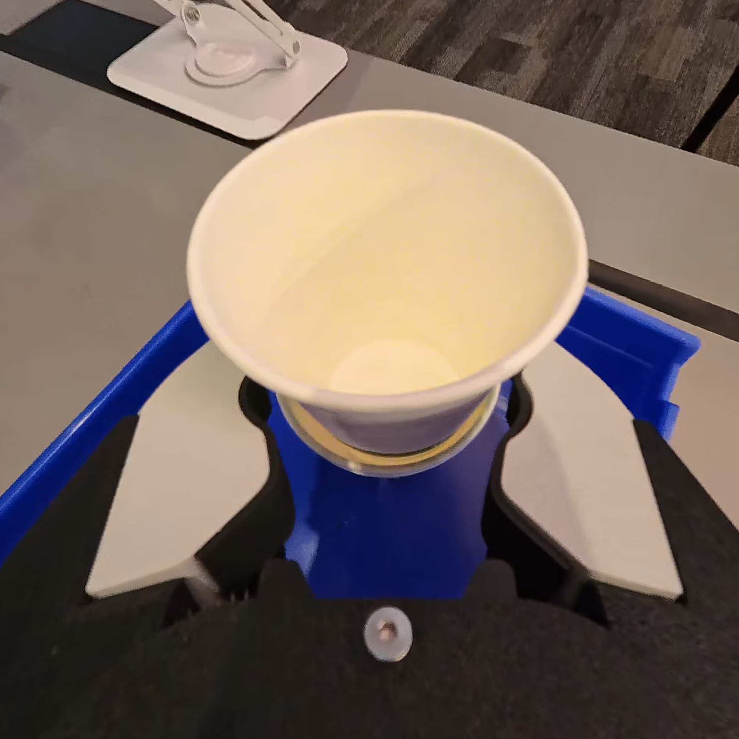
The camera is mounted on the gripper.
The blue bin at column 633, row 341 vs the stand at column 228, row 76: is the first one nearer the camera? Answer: Yes.
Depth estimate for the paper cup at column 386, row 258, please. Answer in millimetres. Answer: It's about 136mm away.
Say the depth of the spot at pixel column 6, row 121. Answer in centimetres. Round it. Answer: Roughly 42cm from the viewpoint.
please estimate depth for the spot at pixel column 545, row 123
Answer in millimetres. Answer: 368mm, roughly.
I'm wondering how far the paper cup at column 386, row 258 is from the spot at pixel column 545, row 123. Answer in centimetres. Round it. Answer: Best guess: 35cm.
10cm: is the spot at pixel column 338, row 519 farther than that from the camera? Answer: Yes.
